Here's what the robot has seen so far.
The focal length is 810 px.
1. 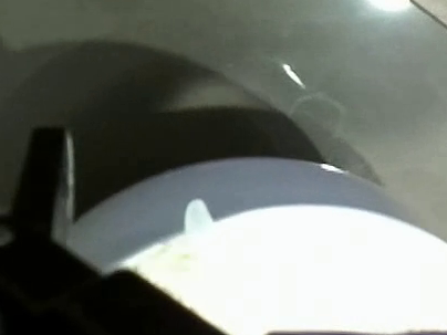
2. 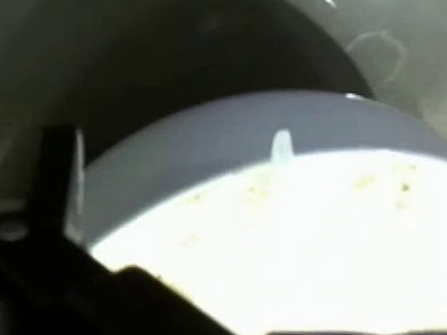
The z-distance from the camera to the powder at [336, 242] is 22.4 cm.
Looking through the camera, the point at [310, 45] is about 25.1 cm away.
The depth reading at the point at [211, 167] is 18.7 cm.
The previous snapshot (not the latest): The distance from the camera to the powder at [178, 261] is 21.0 cm.
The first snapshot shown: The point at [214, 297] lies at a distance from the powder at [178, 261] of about 2.1 cm.
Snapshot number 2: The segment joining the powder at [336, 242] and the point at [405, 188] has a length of 2.6 cm.
